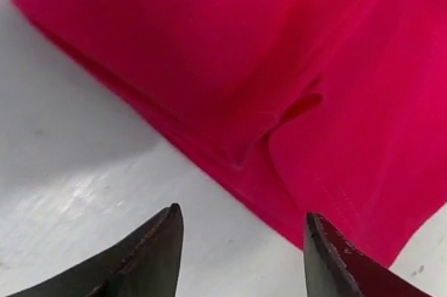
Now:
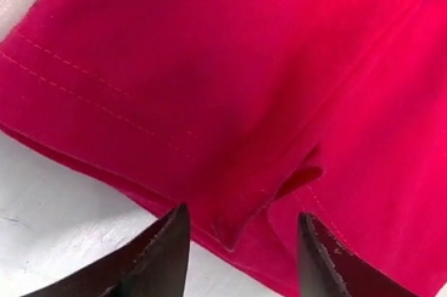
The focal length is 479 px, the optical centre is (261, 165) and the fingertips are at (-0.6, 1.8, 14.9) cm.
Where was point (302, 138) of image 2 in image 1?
[304, 72]
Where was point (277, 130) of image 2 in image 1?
[283, 63]
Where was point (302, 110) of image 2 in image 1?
[306, 45]
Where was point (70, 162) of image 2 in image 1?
[98, 75]
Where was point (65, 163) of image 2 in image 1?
[94, 75]
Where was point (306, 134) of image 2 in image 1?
[308, 69]
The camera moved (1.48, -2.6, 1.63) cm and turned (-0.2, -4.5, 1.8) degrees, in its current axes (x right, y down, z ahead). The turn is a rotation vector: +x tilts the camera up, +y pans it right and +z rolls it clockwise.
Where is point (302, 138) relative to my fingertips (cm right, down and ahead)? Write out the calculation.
In image 1: (304, 72)
Lens distortion: small
Without the rotation = (304, 72) rotated by (0.2, 4.5, -1.8) degrees = (339, 67)
Parallax in y = 67 − 138 = -71 px
Pixels from centre = 67 − 165 = -98 px
Depth = (focal length × move down − pixels from centre × move ahead) ÷ parallax = (479 × (-2.6) − (-98) × 1.63) ÷ (-71) = (-1245.4 − (-159.74)) ÷ (-71) = -1085.66 ÷ (-71) = 15.3 cm
Right of the camera = (x − centre x) × depth ÷ focal length = (302 − 261) × 15.3 ÷ 479 = 1.3 cm
Down from the camera = (y − centre y) × depth ÷ focal length = (138 − 165) × 15.3 ÷ 479 = -0.9 cm
From the fingertips = (right, down, depth) − fingertips = (1.3, -0.9, 15.3) − (-0.6, 1.8, 14.9) = (1.9, -2.7, 0.4) cm
Between the fingers? no
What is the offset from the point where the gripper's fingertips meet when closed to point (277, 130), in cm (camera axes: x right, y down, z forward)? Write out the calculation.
In image 1: (283, 63)
Lens distortion: small
Without the rotation = (283, 63) rotated by (0.2, 4.5, -1.8) degrees = (318, 59)
Parallax in y = 59 − 130 = -71 px
Pixels from centre = 59 − 165 = -106 px
Depth = (focal length × move down − pixels from centre × move ahead) ÷ parallax = (479 × (-2.6) − (-106) × 1.63) ÷ (-71) = (-1245.4 − (-172.78)) ÷ (-71) = -1072.62 ÷ (-71) = 15.1 cm
Right of the camera = (x − centre x) × depth ÷ focal length = (277 − 261) × 15.1 ÷ 479 = 0.5 cm
Down from the camera = (y − centre y) × depth ÷ focal length = (130 − 165) × 15.1 ÷ 479 = -1.1 cm
From the fingertips = (right, down, depth) − fingertips = (0.5, -1.1, 15.1) − (-0.6, 1.8, 14.9) = (1.1, -2.9, 0.2) cm
Between the fingers? no
